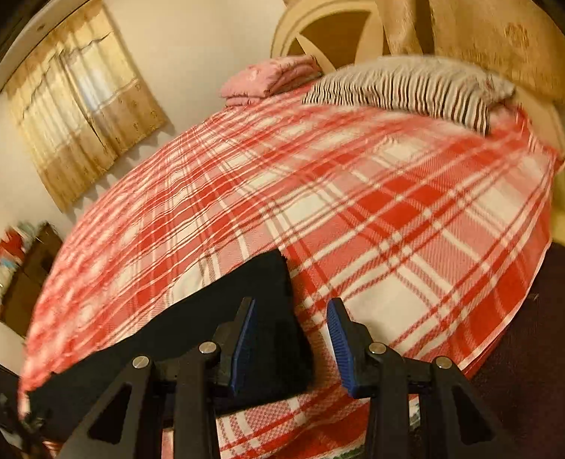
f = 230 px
Given the striped pillow at (399, 87) and the surface at (229, 361), return the one farther from the camera. If something is missing from the image, reply "none". Answer: I think the striped pillow at (399, 87).
What is the depth value of the surface at (361, 74)? Answer: Approximately 48.9 cm.
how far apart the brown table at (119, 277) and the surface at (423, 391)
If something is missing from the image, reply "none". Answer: none
What's the depth to the folded pink blanket? If something is missing from the image, reply "none". Answer: Its depth is about 87.1 cm.
